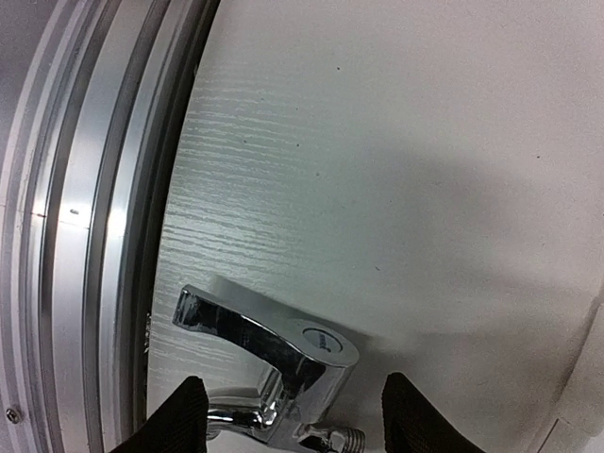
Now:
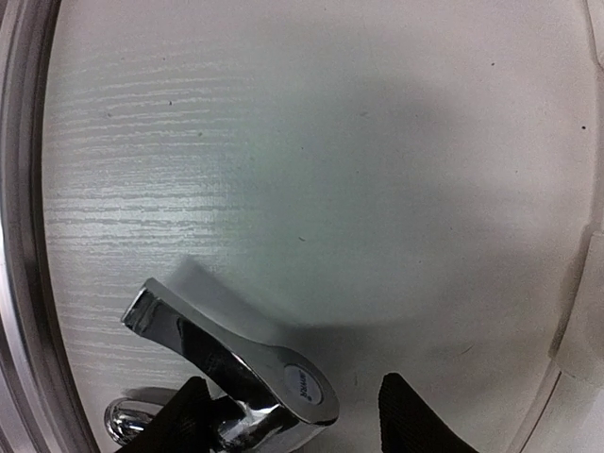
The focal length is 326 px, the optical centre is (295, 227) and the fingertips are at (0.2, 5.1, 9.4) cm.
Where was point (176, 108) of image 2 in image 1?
[302, 150]
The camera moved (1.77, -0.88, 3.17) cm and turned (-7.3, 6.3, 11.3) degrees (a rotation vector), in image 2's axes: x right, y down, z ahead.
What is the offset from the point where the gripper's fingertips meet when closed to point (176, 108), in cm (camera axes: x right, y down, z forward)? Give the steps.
Same point in image 1: (302, 150)
Lens distortion: too large to triangulate
Depth by eye: about 9.1 cm
Right of the camera: about -3.6 cm
Down from the camera: about -3.6 cm
Offset = (right, down, depth) - fingertips = (-3.6, -3.6, 9.1) - (0.2, 5.1, 9.4) = (-3.8, -8.7, -0.3) cm
Between the fingers? no
